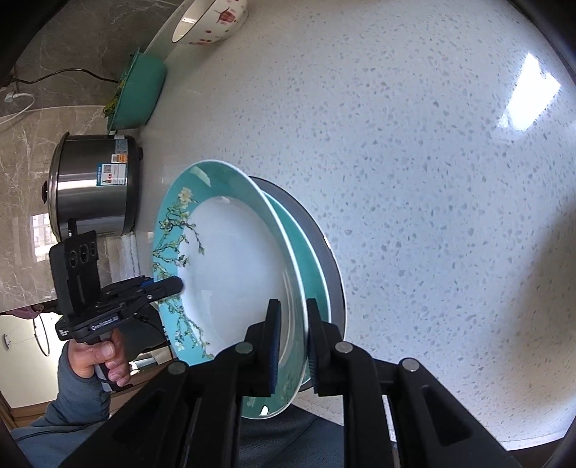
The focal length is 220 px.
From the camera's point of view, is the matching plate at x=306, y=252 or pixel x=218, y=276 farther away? The farther one is pixel x=218, y=276.
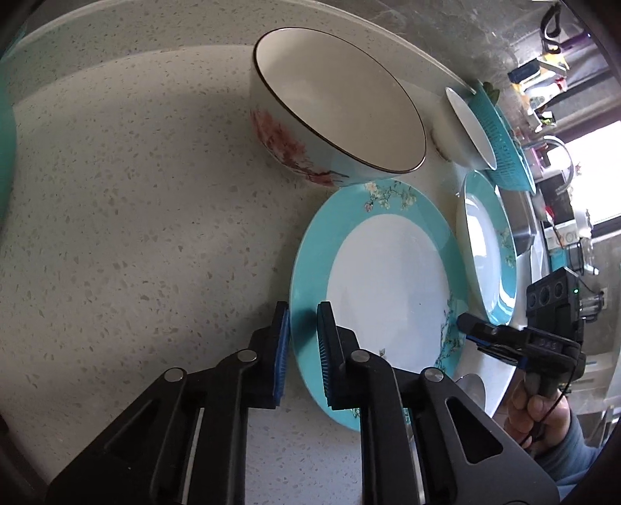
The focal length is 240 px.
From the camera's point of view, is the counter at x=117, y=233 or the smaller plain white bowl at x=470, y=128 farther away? The farther one is the smaller plain white bowl.
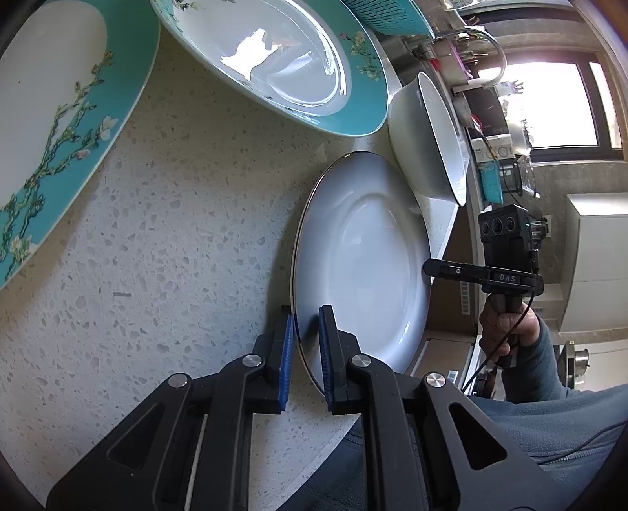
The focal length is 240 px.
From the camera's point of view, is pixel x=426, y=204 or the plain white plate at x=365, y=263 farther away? The farther one is pixel x=426, y=204.
